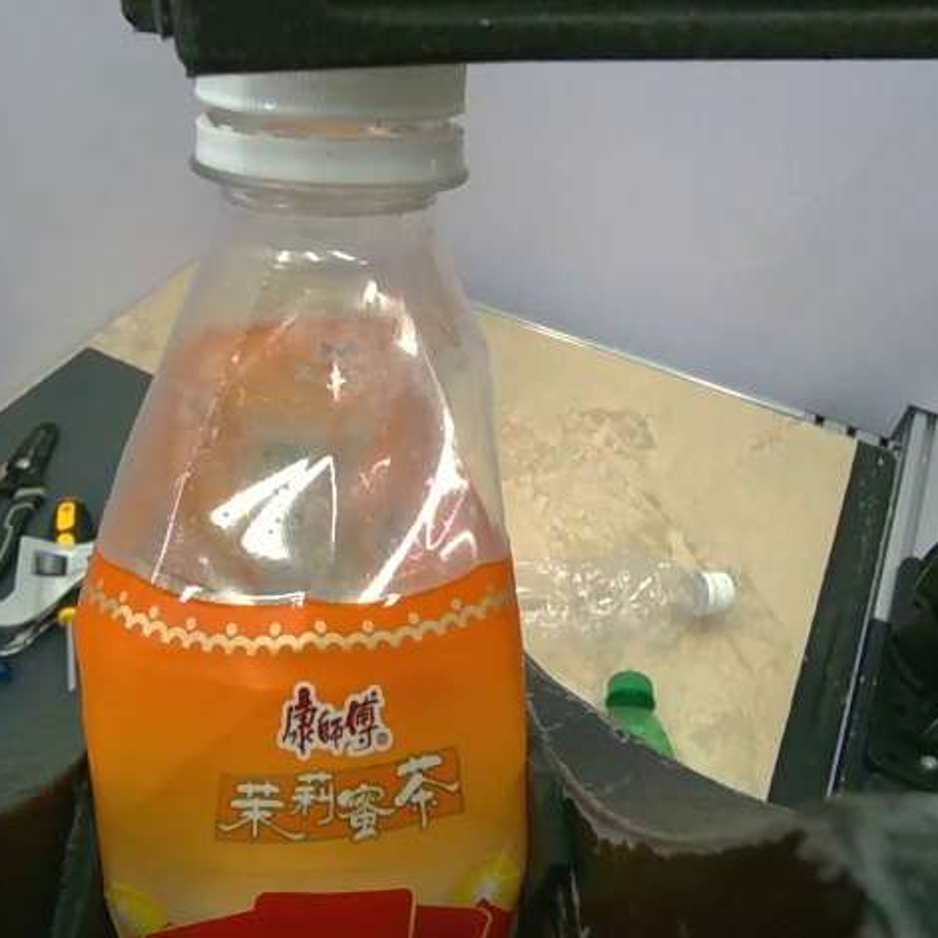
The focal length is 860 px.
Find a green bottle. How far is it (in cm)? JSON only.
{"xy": [630, 698], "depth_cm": 56.2}
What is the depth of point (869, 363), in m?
0.790
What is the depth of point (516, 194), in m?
0.851
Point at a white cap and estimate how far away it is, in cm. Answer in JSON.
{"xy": [289, 148], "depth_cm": 8.4}
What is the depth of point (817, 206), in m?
0.727
